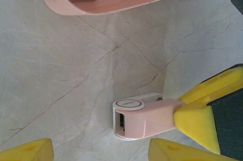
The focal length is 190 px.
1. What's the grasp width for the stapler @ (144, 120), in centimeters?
~5.4cm
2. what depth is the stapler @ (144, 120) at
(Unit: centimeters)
~14.0cm
